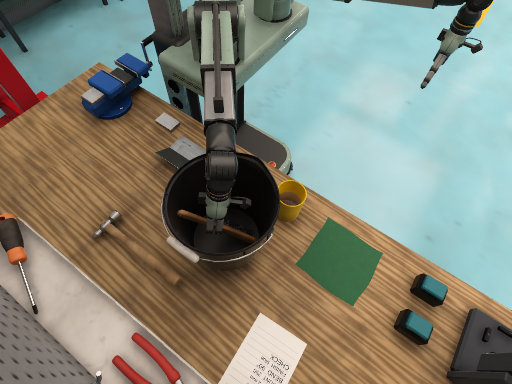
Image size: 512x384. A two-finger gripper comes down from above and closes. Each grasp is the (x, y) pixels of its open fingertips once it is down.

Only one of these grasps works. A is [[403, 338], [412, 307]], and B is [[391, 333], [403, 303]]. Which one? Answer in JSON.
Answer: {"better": "A", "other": "slips"}

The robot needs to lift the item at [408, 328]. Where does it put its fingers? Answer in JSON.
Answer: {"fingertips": [[408, 342], [419, 313]]}

